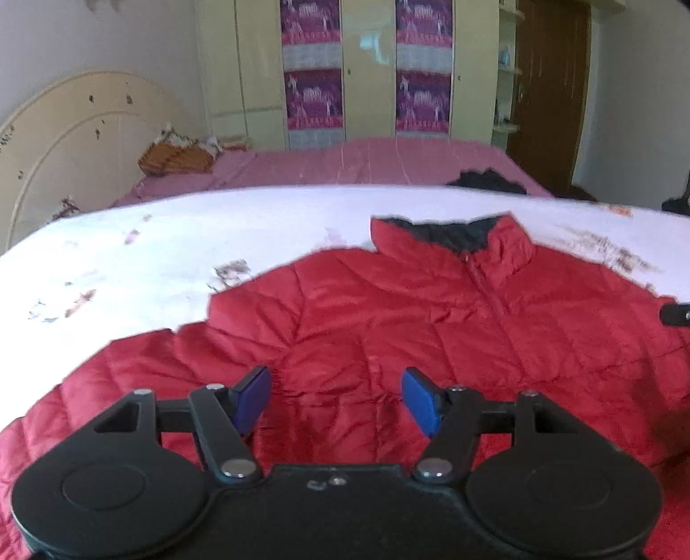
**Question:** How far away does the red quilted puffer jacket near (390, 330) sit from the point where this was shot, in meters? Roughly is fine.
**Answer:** Around 0.22 m

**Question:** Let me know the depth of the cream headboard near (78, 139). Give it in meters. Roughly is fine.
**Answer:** Around 0.87 m

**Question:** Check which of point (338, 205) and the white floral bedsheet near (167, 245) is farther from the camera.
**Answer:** Point (338, 205)

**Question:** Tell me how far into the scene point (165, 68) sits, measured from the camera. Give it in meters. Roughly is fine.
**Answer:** Around 1.38 m

